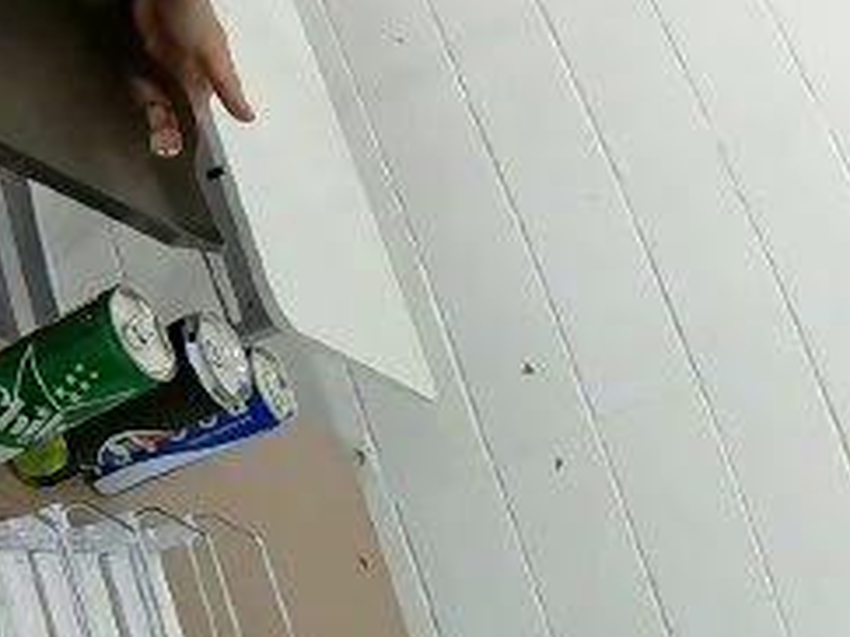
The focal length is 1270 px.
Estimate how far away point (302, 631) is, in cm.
98.0
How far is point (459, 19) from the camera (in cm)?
225.1
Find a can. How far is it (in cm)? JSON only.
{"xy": [106, 351], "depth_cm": 58.1}
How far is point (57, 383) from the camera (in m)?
0.59
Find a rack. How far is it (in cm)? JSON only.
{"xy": [106, 631], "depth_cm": 71.4}
